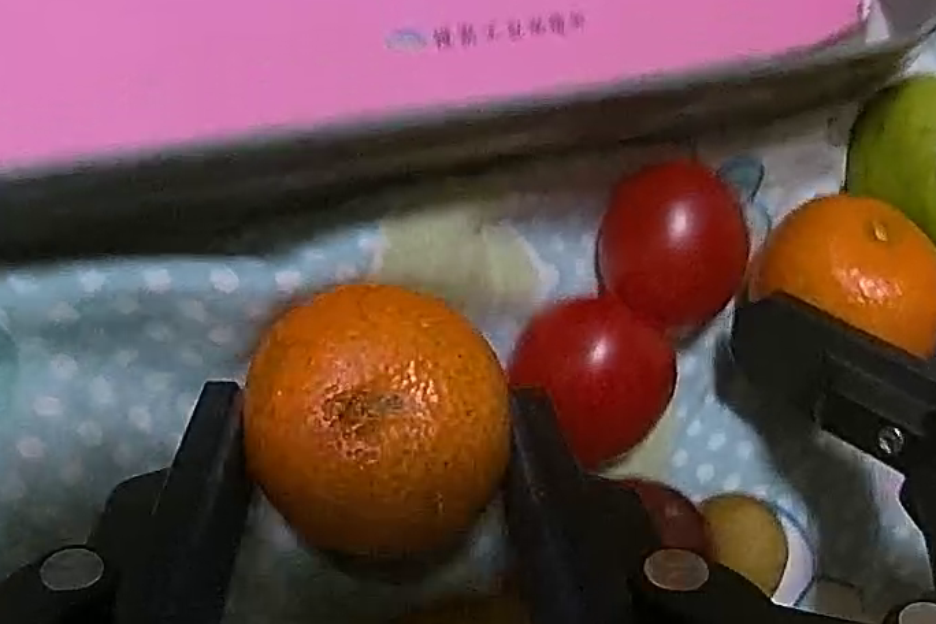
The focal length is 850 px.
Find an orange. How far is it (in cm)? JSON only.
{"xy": [374, 419], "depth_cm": 10.3}
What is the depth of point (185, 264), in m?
0.118
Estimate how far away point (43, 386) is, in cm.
10.7
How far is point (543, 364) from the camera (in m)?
0.130
